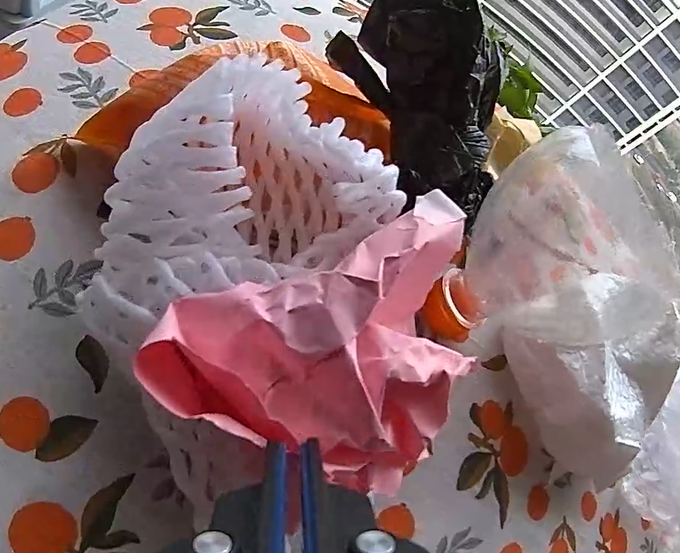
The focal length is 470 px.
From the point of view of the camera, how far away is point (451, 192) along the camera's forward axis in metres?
0.191

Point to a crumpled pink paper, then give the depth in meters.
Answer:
(318, 347), 0.121 meters

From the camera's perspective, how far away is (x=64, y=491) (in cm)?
13.2

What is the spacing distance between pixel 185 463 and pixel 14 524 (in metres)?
0.073

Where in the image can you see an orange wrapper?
[167,89]

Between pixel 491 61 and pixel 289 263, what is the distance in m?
0.129

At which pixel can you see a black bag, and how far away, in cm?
(432, 67), 17.1 cm

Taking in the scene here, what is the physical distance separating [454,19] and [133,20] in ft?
0.616

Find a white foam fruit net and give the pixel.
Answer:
(227, 203)

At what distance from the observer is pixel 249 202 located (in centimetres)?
13.7

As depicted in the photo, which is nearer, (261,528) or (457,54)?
(261,528)

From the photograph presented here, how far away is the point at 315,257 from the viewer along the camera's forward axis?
148 mm

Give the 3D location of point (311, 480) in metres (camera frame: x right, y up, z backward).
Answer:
(-0.006, -0.045, -0.096)

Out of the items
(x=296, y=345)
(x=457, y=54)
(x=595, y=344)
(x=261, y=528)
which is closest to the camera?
(x=261, y=528)

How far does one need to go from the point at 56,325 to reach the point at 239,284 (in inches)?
3.30

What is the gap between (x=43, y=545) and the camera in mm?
120

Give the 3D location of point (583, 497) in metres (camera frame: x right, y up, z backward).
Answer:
(0.156, -0.129, -0.237)

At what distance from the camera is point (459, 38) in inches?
6.40

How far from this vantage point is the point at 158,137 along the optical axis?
12.2 cm

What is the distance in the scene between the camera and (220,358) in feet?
0.371

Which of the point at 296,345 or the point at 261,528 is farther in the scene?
the point at 296,345
